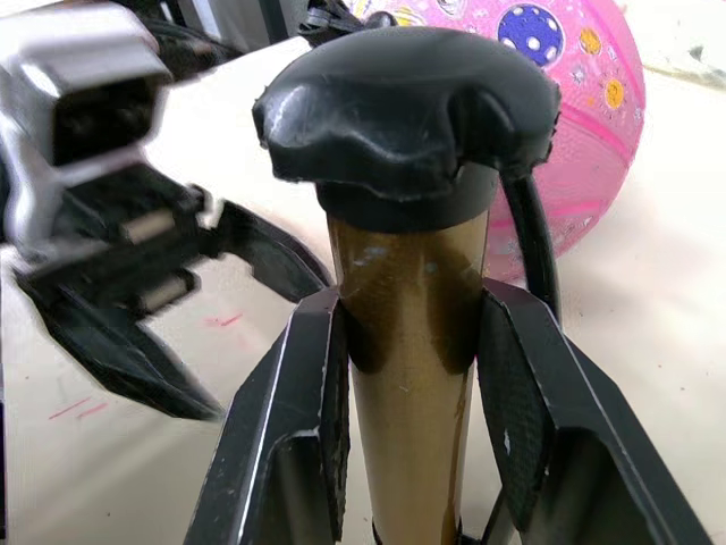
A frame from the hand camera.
### From where this photo was taken, how far away is the point at 151,391, in centimeters?
13.8 centimetres.

### Which lies at the greater depth: the point at 133,243 or the point at 482,282?
The point at 133,243.

### Is it the point at 514,497 or the point at 387,451 that's closer to the camera?
The point at 514,497.

### Estimate how far from the lens the point at 369,358 is. In centimeters, please.
8.6 centimetres.

### Let me know the depth of the point at 457,198. In centimeters, please.
6.5 centimetres.

